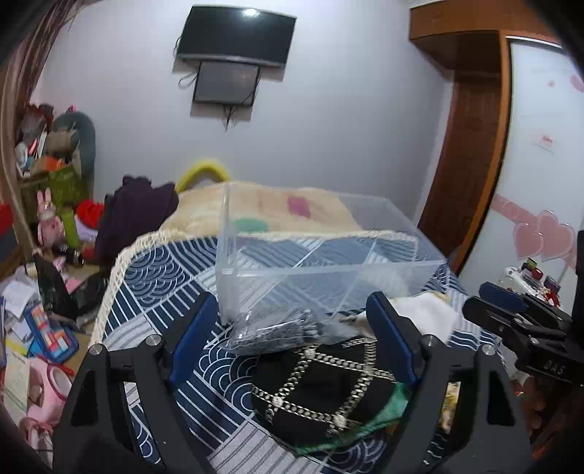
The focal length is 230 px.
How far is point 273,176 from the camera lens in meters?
1.627

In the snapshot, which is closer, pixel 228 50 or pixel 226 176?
pixel 228 50

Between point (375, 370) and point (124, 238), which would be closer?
point (375, 370)

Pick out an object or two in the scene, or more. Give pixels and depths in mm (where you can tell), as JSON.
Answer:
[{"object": "dark garment", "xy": [135, 215], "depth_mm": 572}, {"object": "beige blanket", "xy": [277, 212]}, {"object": "wardrobe", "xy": [540, 164]}, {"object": "clear plastic box", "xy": [329, 252]}]

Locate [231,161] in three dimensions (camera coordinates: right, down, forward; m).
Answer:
(-0.427, -0.521, 1.471)

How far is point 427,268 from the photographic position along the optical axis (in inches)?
8.99

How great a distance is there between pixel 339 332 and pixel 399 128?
207.9 centimetres

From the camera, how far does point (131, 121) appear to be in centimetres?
107.6

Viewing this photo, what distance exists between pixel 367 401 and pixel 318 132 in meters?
1.689

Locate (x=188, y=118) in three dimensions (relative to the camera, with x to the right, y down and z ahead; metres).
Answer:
(-0.691, -0.780, 1.221)

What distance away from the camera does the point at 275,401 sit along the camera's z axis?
130 mm

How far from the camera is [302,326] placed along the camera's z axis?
161 mm

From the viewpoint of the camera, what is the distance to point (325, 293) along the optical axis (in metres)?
0.210

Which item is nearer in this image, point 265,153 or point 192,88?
point 192,88

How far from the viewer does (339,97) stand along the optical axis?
1438 mm

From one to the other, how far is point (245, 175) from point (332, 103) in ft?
2.798

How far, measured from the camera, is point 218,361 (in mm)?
170

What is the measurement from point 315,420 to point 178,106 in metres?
1.622
